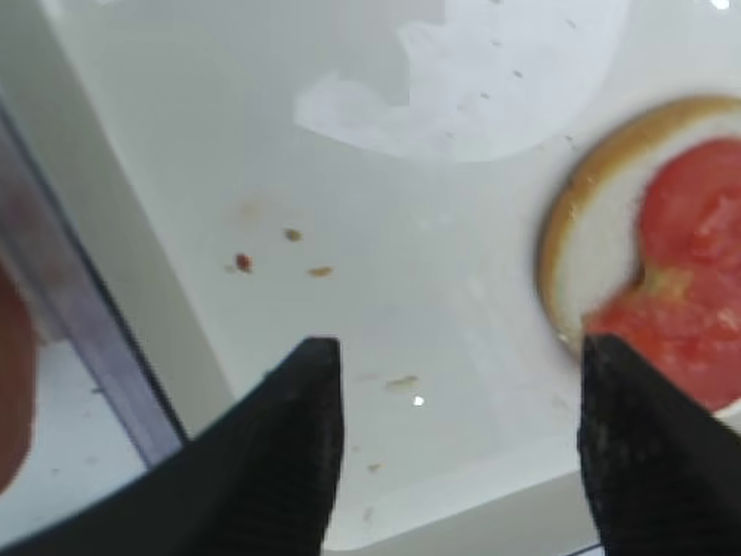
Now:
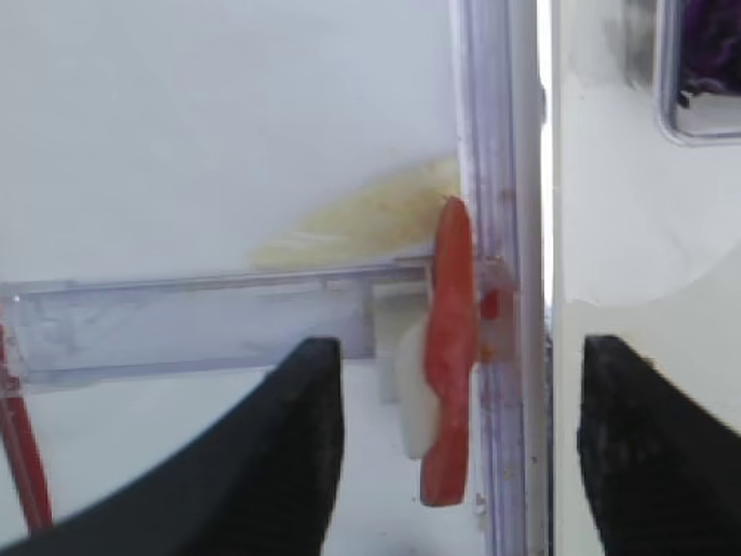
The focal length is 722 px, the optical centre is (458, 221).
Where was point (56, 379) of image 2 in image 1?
out of view
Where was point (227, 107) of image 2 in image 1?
out of view
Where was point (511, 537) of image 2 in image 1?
hidden
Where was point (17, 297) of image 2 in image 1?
out of view
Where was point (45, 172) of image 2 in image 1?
out of view
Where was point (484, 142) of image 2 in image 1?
out of view
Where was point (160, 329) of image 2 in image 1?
out of view
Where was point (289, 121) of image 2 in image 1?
out of view
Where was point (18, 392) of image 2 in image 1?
out of view
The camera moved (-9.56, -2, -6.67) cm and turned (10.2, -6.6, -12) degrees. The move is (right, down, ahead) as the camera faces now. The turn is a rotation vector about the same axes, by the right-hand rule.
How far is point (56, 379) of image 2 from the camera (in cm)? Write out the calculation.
Match in image 1: out of view, so can't triangulate
Depth by eye ~ 25.0 cm
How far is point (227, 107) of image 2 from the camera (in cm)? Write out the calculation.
Match in image 1: out of view, so can't triangulate
Depth by eye ~ 22.4 cm
